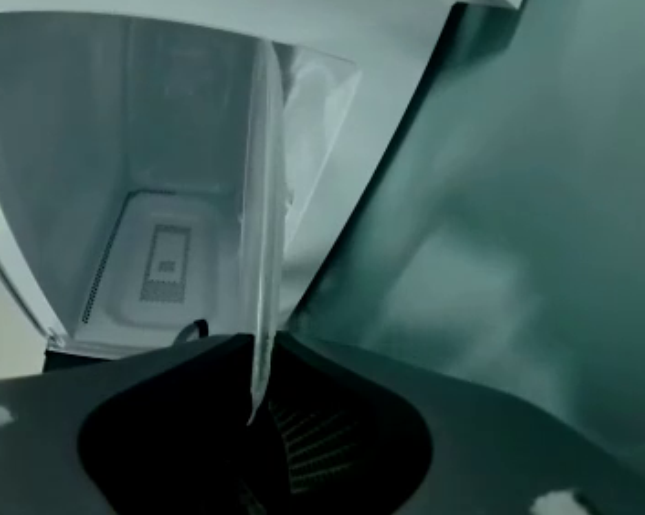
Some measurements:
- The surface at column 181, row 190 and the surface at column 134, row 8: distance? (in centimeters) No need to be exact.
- 34 cm
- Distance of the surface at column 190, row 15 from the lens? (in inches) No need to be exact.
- 3 in
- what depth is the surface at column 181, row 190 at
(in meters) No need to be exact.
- 0.38 m
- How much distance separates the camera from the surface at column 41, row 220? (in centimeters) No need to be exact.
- 14 cm
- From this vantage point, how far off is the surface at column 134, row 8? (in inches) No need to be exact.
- 3 in
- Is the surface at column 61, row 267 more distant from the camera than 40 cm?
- no
